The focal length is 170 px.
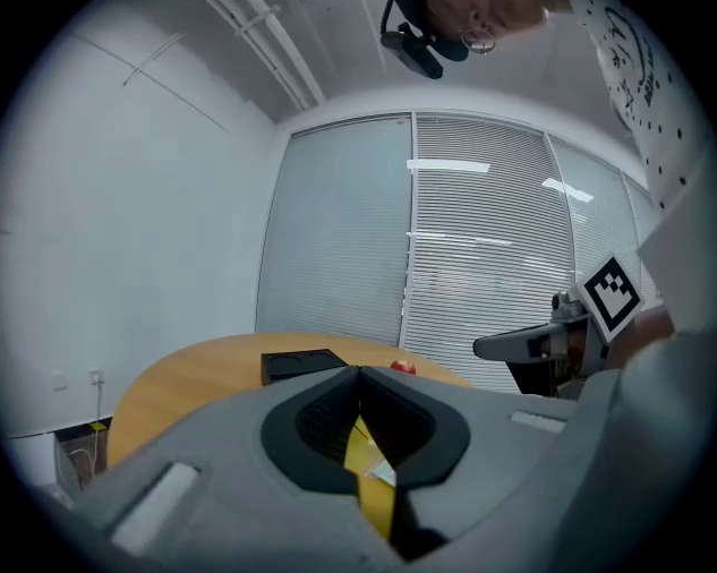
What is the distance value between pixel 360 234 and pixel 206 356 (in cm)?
95.7

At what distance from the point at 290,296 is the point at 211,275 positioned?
61.8cm

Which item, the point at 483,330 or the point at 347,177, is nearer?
the point at 483,330

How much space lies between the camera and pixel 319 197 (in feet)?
3.674

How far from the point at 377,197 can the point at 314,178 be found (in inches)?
21.25

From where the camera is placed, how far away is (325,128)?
1.155m

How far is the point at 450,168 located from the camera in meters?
0.880

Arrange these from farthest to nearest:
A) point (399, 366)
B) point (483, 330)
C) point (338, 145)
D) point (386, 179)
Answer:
point (338, 145), point (386, 179), point (483, 330), point (399, 366)

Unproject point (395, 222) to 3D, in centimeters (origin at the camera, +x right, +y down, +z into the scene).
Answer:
(22.1, -38.0, 96.6)

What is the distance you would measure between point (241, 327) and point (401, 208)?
1.460m

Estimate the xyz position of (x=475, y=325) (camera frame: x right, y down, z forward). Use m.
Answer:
(0.638, 0.215, 0.821)

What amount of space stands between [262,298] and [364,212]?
3.206 ft

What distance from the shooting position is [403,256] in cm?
94.6

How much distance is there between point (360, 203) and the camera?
103.2cm

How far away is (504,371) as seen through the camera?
74.9 cm

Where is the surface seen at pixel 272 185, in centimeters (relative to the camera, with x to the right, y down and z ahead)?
(-73.7, -86.8, 125.2)

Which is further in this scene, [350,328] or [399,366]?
[350,328]

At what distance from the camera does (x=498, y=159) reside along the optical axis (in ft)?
2.580

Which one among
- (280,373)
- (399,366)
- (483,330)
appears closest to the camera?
(280,373)

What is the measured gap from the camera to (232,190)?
1.064 meters

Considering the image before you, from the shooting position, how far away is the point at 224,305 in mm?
1107

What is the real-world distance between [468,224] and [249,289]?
1.600 m

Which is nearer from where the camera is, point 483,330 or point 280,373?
point 280,373
